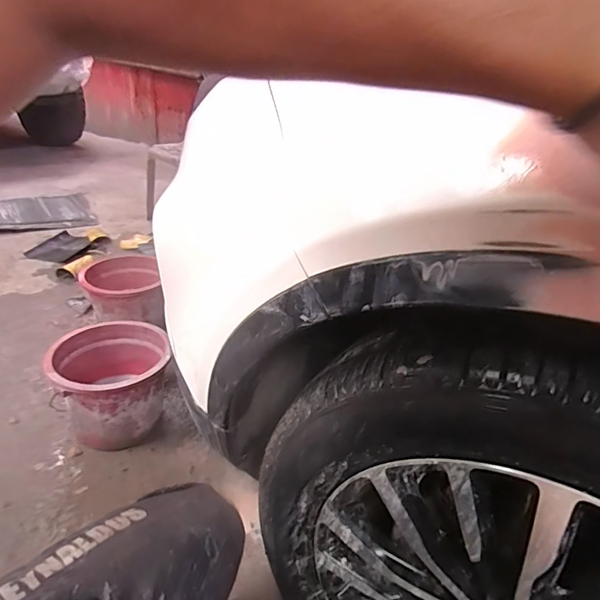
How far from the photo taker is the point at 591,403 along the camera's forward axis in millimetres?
324

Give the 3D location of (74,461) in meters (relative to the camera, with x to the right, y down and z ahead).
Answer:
(-0.508, 0.364, 0.987)

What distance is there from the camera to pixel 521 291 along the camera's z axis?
28.3 cm

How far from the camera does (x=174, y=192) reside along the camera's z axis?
0.739m

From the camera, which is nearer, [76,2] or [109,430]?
[76,2]

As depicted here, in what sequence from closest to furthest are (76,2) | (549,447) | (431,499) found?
(76,2), (549,447), (431,499)

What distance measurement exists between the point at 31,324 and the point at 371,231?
1428mm

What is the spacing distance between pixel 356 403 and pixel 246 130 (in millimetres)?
468

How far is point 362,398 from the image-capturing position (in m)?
0.444

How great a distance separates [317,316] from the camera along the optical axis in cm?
40.7

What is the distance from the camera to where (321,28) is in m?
0.171

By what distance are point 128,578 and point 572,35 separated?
0.579 m

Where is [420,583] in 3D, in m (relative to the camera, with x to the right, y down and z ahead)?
(0.138, 0.326, 0.505)

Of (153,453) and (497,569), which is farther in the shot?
(153,453)

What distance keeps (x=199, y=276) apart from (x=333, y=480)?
43.6 cm

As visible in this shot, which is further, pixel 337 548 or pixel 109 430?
pixel 109 430

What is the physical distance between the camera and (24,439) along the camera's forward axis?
3.337ft

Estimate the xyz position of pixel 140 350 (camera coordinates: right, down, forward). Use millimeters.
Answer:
(-411, 130, 1132)

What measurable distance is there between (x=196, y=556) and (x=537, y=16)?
23.15 inches

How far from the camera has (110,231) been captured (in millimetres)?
2295

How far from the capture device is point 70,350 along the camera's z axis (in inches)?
42.35

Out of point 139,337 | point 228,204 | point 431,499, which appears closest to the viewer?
point 431,499

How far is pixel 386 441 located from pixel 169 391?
0.935 m
